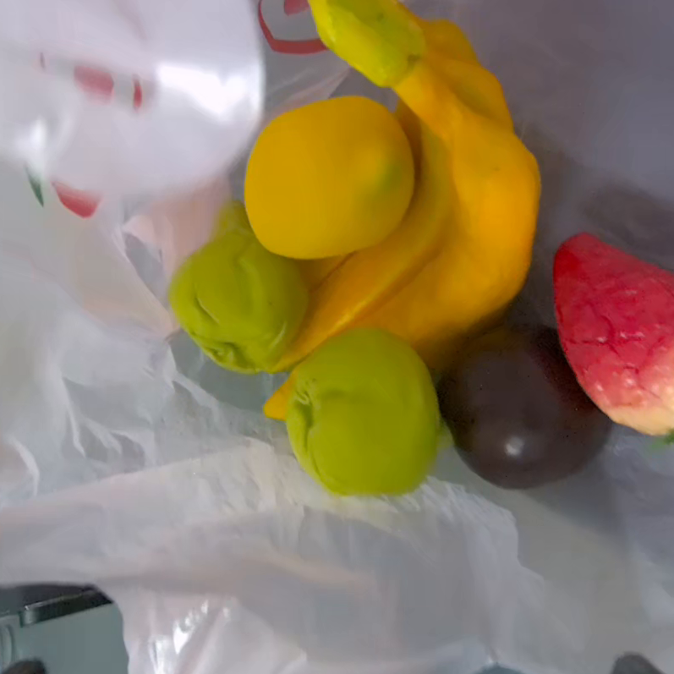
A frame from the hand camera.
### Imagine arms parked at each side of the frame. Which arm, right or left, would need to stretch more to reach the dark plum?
left

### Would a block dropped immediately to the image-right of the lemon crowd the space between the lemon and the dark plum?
yes

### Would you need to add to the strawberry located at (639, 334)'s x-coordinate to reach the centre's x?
no

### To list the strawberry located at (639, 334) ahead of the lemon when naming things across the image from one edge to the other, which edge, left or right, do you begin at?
right

